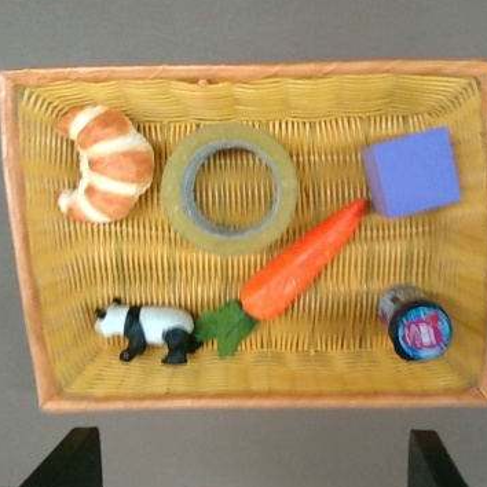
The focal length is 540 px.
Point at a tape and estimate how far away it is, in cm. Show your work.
Position in the image: (208, 141)
Edges: (161, 188), (297, 188)
Size in the image = 297 - 161 = 136 px
Physical size ≈ 11.2 cm
Distance = focal length · physical size / size in the image = 540 · 11.2 / 136 = 44.5 cm
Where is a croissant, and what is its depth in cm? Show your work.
Position in the image: (116, 158)
Edges: (103, 106), (107, 221)
Size in the image = √((107 - 103)² + (221 - 106)²) = 115 px
Physical size ≈ 9.6 cm
Distance = focal length · physical size / size in the image = 540 · 9.6 / 115 = 45.1 cm
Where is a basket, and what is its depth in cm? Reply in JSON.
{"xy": [325, 354], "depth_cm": 50.7}
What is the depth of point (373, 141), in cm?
48.4
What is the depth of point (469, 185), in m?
0.45
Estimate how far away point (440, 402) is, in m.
0.46
